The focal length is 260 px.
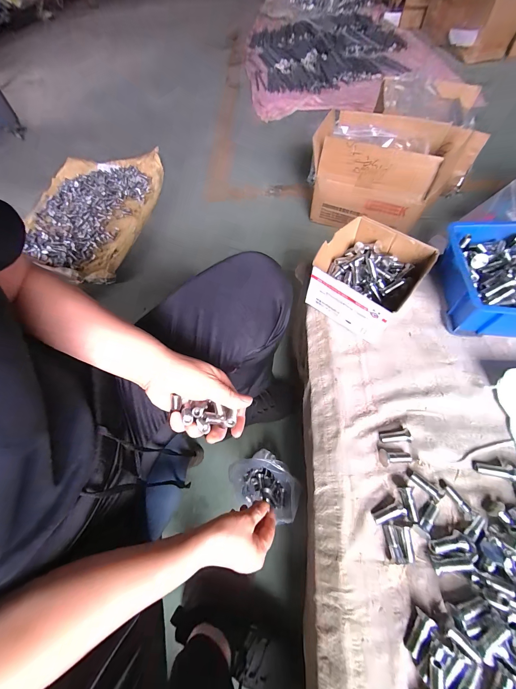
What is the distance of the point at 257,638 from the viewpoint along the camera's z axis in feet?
1.365

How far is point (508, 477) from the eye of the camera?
310 millimetres

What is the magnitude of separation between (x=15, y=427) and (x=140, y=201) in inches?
48.10

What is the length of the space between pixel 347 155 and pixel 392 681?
1.069 m

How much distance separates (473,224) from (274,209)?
0.986 meters

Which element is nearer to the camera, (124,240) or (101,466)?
(101,466)

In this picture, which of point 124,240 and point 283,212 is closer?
point 124,240

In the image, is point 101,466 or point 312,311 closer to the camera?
point 101,466

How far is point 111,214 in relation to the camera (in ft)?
3.648

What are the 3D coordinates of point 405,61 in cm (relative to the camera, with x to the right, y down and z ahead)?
(106.3, -203.8, 191.0)

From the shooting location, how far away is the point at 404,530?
28.8cm

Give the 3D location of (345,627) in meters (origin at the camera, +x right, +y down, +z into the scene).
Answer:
(0.087, 0.282, 0.263)

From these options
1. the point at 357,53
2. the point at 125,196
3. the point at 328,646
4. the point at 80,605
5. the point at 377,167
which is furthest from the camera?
the point at 357,53

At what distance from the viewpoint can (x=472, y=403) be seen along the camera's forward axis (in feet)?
1.174

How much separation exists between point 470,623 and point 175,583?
293mm

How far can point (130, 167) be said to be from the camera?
1242 mm

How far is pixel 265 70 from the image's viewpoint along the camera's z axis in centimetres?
184.4

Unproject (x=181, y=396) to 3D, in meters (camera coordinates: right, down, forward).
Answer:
(-0.084, 0.057, 0.289)

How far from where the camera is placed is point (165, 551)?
0.960 ft

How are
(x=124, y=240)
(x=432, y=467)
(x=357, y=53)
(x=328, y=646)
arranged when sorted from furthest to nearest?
(x=357, y=53), (x=124, y=240), (x=432, y=467), (x=328, y=646)

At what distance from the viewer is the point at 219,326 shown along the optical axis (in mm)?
346

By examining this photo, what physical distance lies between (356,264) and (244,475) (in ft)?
1.549

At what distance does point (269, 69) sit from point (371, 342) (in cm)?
239.2
